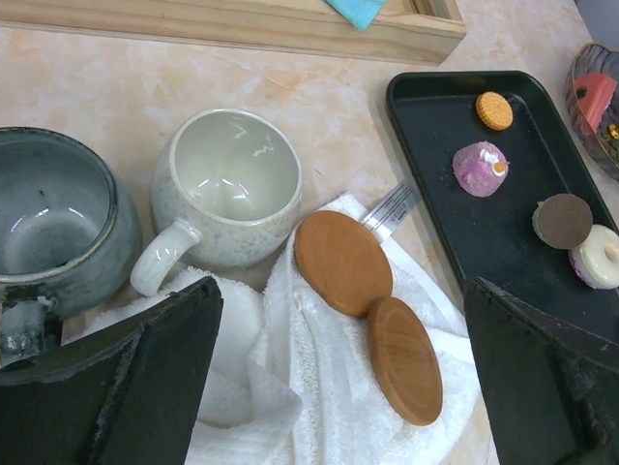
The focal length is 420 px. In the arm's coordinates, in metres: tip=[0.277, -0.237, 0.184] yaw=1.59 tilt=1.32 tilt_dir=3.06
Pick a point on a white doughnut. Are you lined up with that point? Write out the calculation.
White doughnut: at (601, 259)
Going straight down, the gripper lands at: (271, 337)
Error right in the picture ≈ 0.345 m
Error up in the picture ≈ 0.111 m
Picture right, in the arm's axes = (cos(yaw), sin(yaw)) = (cos(1.59), sin(1.59)) = (-0.019, 1.000)
Picture up, in the arm's axes = (-sin(yaw), cos(yaw)) = (-1.000, -0.019)
Move = error right × picture right + error up × picture up = 0.345 × (-0.019, 1.000) + 0.111 × (-1.000, -0.019) = (-0.118, 0.343) m
Target = tip + move = (0.277, -0.237) + (-0.118, 0.343) = (0.159, 0.106) m
Length of the move = √((-0.118)² + 0.343²) = 0.363 m
Lined up (within 0.02 m)? 0.363 ≥ 0.02, so no
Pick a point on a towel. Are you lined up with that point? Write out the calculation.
Towel: at (296, 409)
Going straight down, the gripper lands at: (271, 337)
Error right in the picture ≈ 0.006 m
Error up in the picture ≈ -0.039 m
Picture right, in the arm's axes = (cos(yaw), sin(yaw)) = (cos(1.59), sin(1.59)) = (-0.019, 1.000)
Picture up, in the arm's axes = (-sin(yaw), cos(yaw)) = (-1.000, -0.019)
Move = error right × picture right + error up × picture up = 0.006 × (-0.019, 1.000) + (-0.039) × (-1.000, -0.019) = (0.039, 0.007) m
Target = tip + move = (0.277, -0.237) + (0.039, 0.007) = (0.316, -0.230) m
Length of the move = √(0.039² + 0.007²) = 0.040 m
Lined up (within 0.02 m)? 0.040 ≥ 0.02, so no
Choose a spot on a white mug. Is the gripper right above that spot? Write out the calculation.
White mug: at (227, 179)
Going straight down, the gripper lands at: (271, 337)
Error right in the picture ≈ -0.033 m
Error up in the picture ≈ 0.121 m
Picture right, in the arm's axes = (cos(yaw), sin(yaw)) = (cos(1.59), sin(1.59)) = (-0.019, 1.000)
Picture up, in the arm's axes = (-sin(yaw), cos(yaw)) = (-1.000, -0.019)
Move = error right × picture right + error up × picture up = -0.033 × (-0.019, 1.000) + 0.121 × (-1.000, -0.019) = (-0.120, -0.035) m
Target = tip + move = (0.277, -0.237) + (-0.120, -0.035) = (0.157, -0.272) m
Length of the move = √((-0.120)² + (-0.035)²) = 0.125 m
Lined up (within 0.02 m)? 0.125 ≥ 0.02, so no
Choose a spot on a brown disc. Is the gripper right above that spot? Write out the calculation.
Brown disc: at (401, 351)
Going straight down, the gripper lands at: (271, 337)
Error right in the picture ≈ 0.096 m
Error up in the picture ≈ 0.001 m
Picture right, in the arm's axes = (cos(yaw), sin(yaw)) = (cos(1.59), sin(1.59)) = (-0.019, 1.000)
Picture up, in the arm's axes = (-sin(yaw), cos(yaw)) = (-1.000, -0.019)
Move = error right × picture right + error up × picture up = 0.096 × (-0.019, 1.000) + 0.001 × (-1.000, -0.019) = (-0.003, 0.096) m
Target = tip + move = (0.277, -0.237) + (-0.003, 0.096) = (0.274, -0.141) m
Length of the move = √((-0.003)² + 0.096²) = 0.096 m
Lined up (within 0.02 m)? 0.096 ≥ 0.02, so no
